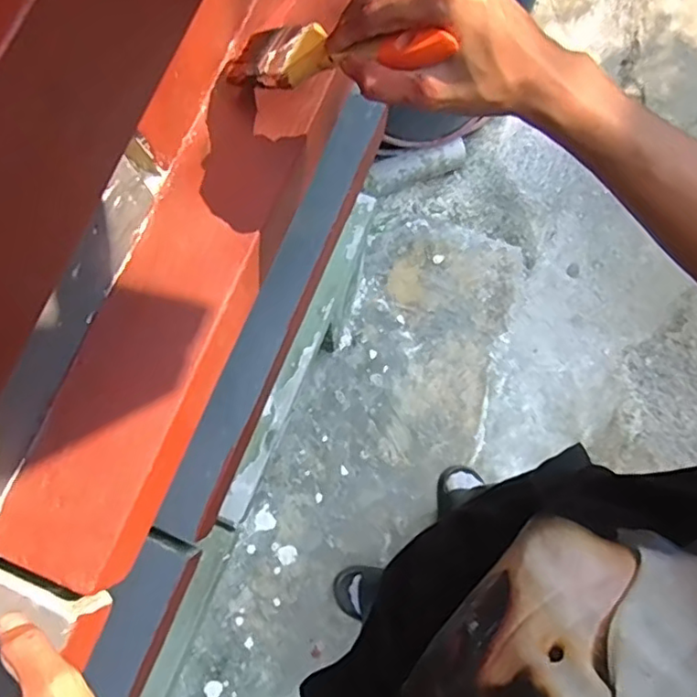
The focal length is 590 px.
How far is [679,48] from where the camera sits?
1702 mm

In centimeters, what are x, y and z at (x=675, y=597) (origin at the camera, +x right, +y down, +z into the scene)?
(16.0, 12.2, 29.6)

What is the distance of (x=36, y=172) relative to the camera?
0.625 ft

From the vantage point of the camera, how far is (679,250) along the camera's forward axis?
38.3 cm

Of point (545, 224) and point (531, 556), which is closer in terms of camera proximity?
point (531, 556)

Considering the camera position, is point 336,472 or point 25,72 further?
point 336,472

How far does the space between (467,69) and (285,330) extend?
43.8cm

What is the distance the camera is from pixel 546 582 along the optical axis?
13.02 inches

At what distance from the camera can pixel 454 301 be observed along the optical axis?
1.520m

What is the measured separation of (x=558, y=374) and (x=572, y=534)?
1.244m

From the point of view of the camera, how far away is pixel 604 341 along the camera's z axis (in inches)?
61.21

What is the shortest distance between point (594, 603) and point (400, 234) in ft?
4.314

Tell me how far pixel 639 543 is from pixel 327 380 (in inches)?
46.05

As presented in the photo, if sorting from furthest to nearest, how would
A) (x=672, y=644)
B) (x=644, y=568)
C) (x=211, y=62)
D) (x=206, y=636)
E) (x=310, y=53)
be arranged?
1. (x=206, y=636)
2. (x=211, y=62)
3. (x=310, y=53)
4. (x=644, y=568)
5. (x=672, y=644)

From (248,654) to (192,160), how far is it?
1.250 m

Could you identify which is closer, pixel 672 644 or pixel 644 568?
pixel 672 644

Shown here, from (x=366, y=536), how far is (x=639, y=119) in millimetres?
1240

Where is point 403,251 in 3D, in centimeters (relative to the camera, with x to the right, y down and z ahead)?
(14.4, -25.3, 154.3)

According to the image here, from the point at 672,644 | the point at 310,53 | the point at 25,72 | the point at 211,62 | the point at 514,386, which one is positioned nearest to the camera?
the point at 25,72

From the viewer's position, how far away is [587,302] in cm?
156.5

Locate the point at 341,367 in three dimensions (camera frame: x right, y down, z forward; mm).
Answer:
(-18, 47, 1500)

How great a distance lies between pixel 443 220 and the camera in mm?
1585

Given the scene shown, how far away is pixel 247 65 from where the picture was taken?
0.431 m
